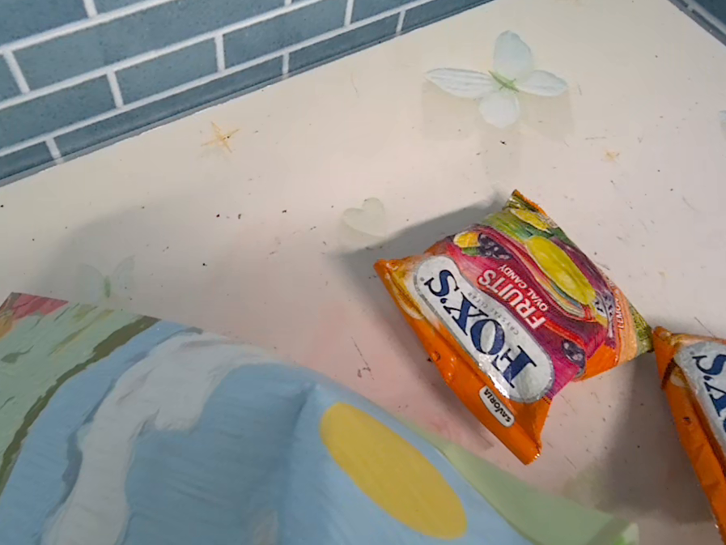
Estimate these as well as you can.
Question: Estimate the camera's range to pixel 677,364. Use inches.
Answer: 14.3 inches

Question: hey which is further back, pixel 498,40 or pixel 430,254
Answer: pixel 498,40

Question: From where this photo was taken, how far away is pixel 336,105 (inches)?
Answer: 18.5 inches

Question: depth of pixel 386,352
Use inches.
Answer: 14.6 inches

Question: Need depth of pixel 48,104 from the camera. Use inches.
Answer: 15.1 inches

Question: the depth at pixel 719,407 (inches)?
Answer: 13.4 inches

